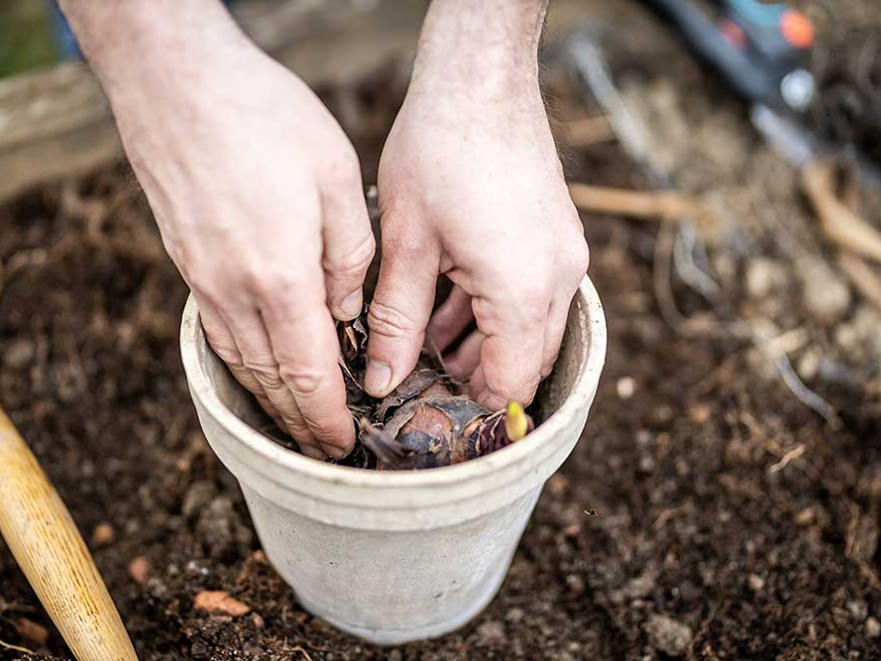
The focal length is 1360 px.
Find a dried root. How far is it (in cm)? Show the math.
Position in the image: (423, 416)
Endpoints: (346, 381), (504, 446)
Span in the image = √((504 − 346)² + (446 − 381)²) = 171 px
Physical span ≈ 7.5 cm
Depth = focal length × physical span / span in the image = 1360 × 7.5 / 171 = 59.6 cm
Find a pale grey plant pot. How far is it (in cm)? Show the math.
Position in the image: (395, 515)
Endpoints: (253, 515), (562, 462)
Span in the image = √((562 − 253)² + (515 − 462)²) = 314 px
Physical span ≈ 13.4 cm
Depth = focal length × physical span / span in the image = 1360 × 13.4 / 314 = 58.0 cm
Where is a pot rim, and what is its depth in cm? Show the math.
Position in the image: (405, 478)
Endpoints: (221, 424), (590, 403)
Span in the image = √((590 − 221)² + (424 − 403)²) = 370 px
Physical span ≈ 14.9 cm
Depth = focal length × physical span / span in the image = 1360 × 14.9 / 370 = 54.8 cm
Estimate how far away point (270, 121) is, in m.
0.525
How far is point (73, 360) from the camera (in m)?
0.788
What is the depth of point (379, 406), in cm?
62.7
